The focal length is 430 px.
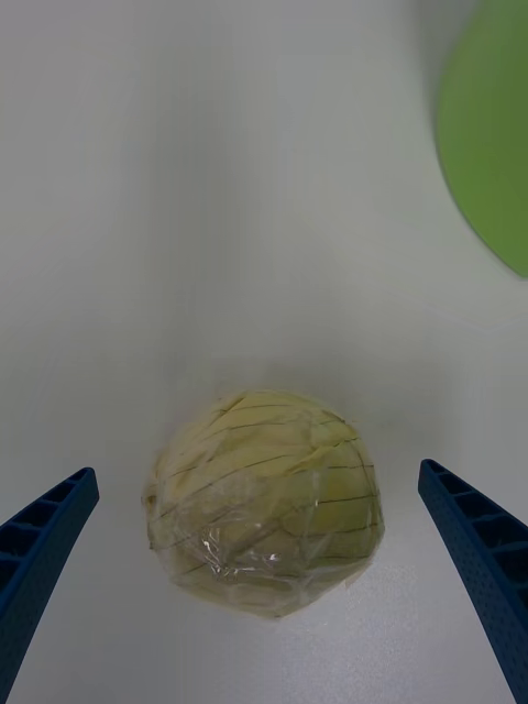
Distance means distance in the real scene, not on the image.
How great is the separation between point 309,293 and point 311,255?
0.016 metres

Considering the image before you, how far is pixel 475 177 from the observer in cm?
15.8

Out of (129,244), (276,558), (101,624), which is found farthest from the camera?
(129,244)

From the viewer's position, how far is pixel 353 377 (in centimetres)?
17.3

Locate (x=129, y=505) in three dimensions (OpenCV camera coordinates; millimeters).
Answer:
(-50, 57, 162)

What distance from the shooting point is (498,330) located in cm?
17.7

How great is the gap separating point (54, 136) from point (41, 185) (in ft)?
0.074

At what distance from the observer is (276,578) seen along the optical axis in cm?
10.5

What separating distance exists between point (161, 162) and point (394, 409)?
5.59 inches

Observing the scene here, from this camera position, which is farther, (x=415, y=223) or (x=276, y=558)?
(x=415, y=223)

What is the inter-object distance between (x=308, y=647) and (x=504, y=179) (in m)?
0.179

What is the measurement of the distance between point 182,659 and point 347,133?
0.217 m

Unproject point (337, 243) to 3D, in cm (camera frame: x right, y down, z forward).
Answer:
(3.1, -4.6, 18.0)

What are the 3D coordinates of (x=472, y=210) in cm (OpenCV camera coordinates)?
(8.3, -5.7, 17.0)

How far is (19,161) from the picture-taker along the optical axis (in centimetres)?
18.2

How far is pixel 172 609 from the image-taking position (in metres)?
0.157

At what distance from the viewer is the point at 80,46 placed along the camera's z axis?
18.9cm

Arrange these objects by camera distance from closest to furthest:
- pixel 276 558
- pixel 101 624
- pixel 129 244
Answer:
pixel 276 558 < pixel 101 624 < pixel 129 244

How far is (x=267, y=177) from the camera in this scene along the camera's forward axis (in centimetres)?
18.3

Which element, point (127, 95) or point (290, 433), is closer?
point (290, 433)

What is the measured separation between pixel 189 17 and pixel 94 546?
0.226 metres

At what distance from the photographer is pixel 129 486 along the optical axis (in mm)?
164

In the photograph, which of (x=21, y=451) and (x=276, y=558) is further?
(x=21, y=451)
